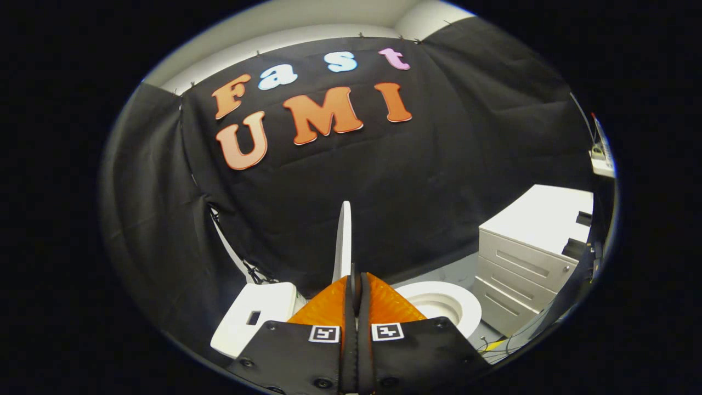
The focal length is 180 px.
From the camera, the spot at pixel (471, 205) is more distant than the spot at pixel (279, 158) by 311 mm.
The range from the camera to the spot at pixel (480, 187) is 1207 mm.
Between the spot at pixel (402, 178) and the spot at pixel (426, 180), the distance is 191 mm.
The spot at pixel (426, 180) is at a depth of 1141 mm.
From the viewpoint of this photo, the spot at pixel (439, 118) is 1026 mm away.
A string stretched from the spot at pixel (471, 205) to the spot at pixel (279, 158) would measure 1495 mm.
The distance from the camera to the spot at pixel (325, 252) comes out to 1189 mm.
